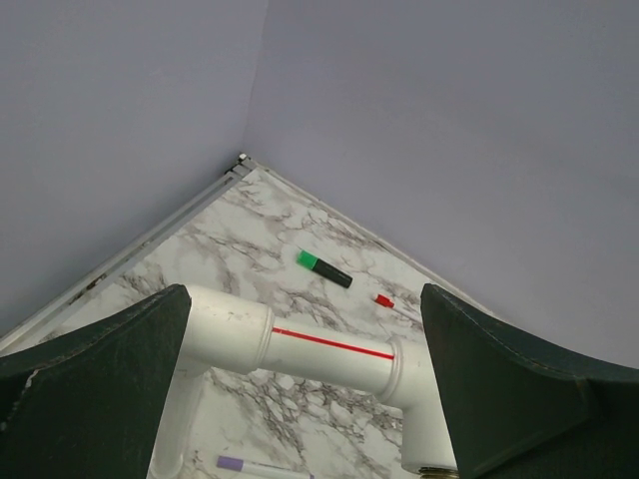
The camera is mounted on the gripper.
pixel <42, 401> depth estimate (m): 0.072
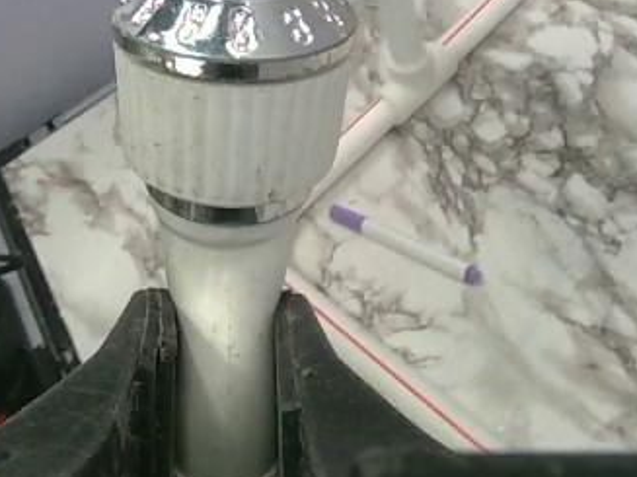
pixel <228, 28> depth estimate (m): 0.104
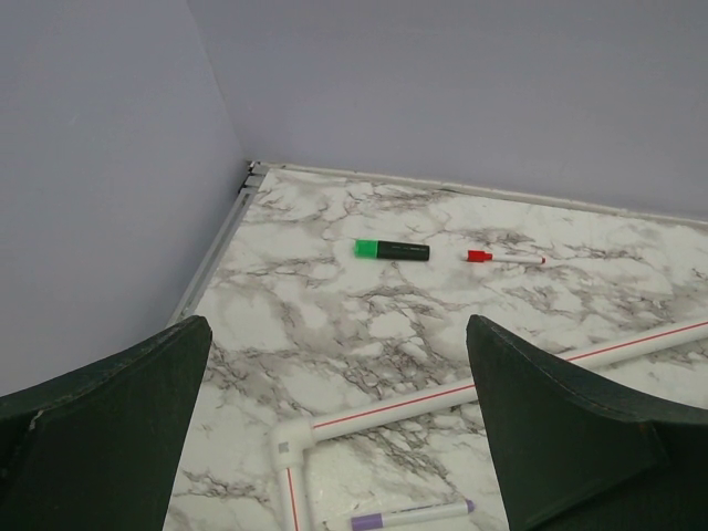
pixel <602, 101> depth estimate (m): 0.530
